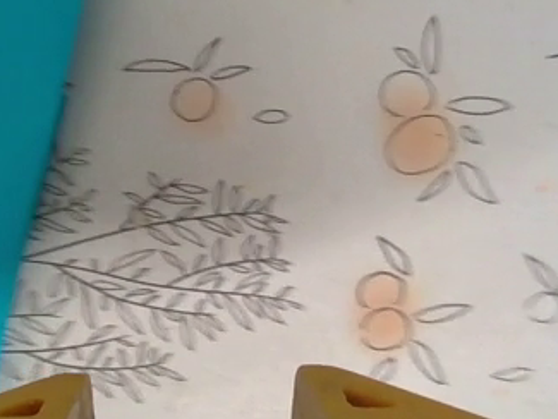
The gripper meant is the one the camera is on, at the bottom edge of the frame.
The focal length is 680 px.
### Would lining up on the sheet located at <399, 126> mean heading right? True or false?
True

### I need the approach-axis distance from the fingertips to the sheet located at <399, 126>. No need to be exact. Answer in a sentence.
In the pointing direction, the distance still to close between the jaws and the sheet located at <399, 126> is 0.05 meters.

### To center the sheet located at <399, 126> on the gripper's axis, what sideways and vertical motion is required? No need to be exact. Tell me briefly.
It's 0.04 meters to the right and 0.02 meters up.

